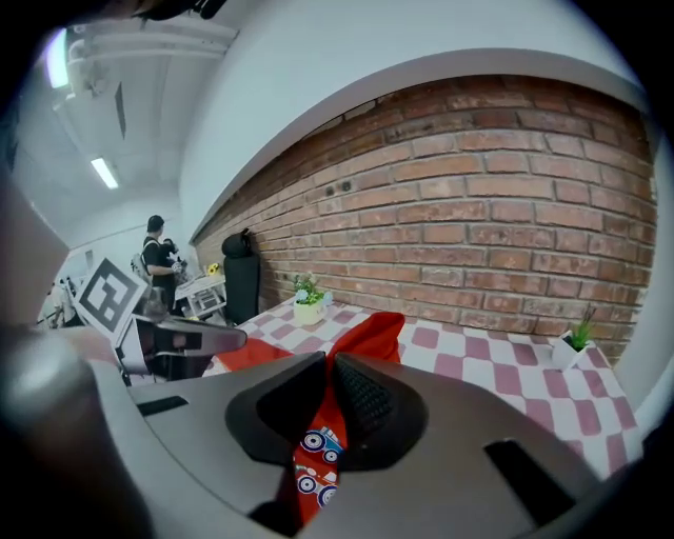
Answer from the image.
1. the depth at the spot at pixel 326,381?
Roughly 0.103 meters
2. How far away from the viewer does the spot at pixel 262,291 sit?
Roughly 1.114 meters
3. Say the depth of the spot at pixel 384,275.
Roughly 0.498 meters
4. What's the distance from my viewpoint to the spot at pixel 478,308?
Roughly 0.340 meters
